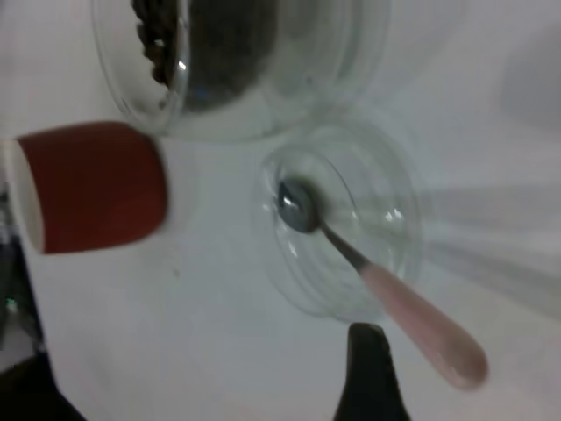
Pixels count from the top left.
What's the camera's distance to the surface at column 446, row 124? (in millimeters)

Approximately 189 mm.

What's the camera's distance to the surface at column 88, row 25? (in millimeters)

Approximately 459 mm.

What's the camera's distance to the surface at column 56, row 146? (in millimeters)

Approximately 362 mm.

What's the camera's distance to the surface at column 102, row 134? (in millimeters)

Approximately 386 mm.

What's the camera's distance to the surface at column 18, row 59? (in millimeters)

Approximately 697 mm.

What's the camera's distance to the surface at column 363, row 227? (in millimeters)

Approximately 233 mm.

